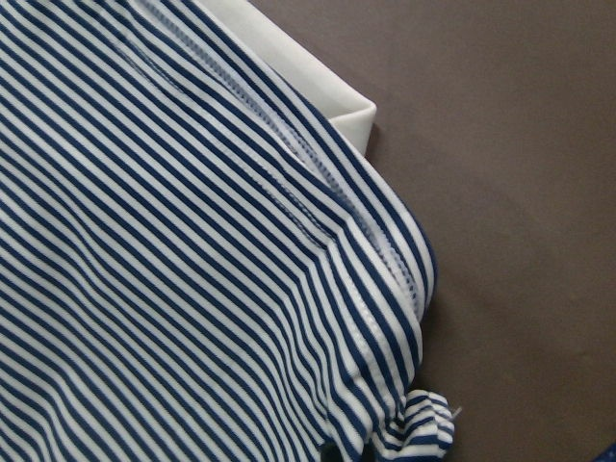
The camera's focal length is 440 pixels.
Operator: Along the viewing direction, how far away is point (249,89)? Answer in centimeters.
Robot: It's about 18.6 cm away.
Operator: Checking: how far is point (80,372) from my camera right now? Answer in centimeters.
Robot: It's roughly 19.7 cm from the lens.
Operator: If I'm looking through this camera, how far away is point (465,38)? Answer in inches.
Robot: Roughly 7.4 in from the viewpoint.
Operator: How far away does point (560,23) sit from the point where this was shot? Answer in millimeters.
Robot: It's about 185 mm away.
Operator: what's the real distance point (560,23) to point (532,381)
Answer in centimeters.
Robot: Approximately 14.9 cm.
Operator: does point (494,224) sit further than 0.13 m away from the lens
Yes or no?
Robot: yes
